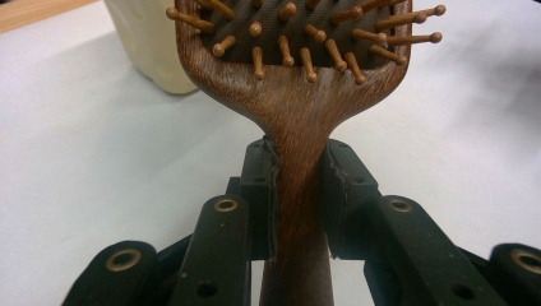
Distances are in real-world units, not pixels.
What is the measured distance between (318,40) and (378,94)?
0.03 meters

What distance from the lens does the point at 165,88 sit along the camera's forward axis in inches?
9.24

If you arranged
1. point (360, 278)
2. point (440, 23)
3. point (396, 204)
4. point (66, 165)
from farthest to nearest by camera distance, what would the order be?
point (440, 23) > point (66, 165) > point (360, 278) > point (396, 204)

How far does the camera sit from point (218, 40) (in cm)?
8.4

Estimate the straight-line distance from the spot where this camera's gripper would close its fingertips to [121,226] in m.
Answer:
0.13

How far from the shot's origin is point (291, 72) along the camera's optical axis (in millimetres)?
86

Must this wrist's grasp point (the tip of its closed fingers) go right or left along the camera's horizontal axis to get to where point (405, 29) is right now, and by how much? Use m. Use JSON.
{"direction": "right", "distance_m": 0.033}

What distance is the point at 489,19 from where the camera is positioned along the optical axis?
35.8 cm

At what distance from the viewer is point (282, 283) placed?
81 mm

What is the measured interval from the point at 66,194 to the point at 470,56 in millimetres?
410

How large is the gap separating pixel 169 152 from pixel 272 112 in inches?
5.84

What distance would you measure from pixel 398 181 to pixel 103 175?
219 mm

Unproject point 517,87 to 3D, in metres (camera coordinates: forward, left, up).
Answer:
(0.287, -0.258, 0.069)

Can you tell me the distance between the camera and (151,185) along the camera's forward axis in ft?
0.64

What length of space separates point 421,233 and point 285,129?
4.7cm

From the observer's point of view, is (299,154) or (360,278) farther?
(360,278)

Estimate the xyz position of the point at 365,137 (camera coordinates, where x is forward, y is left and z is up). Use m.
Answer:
(0.235, -0.081, 0.014)

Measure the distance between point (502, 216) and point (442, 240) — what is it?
201 millimetres

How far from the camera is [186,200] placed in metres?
0.19

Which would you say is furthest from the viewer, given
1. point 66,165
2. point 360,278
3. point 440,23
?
point 440,23

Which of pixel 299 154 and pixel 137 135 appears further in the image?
pixel 137 135

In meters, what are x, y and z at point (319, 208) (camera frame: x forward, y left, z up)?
(0.088, -0.016, -0.018)

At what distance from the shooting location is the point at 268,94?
0.09 m

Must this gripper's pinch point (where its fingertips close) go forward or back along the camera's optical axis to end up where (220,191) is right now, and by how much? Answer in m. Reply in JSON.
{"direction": "forward", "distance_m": 0.084}

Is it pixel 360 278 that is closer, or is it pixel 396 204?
pixel 396 204

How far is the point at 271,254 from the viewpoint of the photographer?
0.07m

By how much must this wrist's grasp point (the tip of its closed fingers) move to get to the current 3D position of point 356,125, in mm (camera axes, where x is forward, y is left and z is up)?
(128, -66, 32)
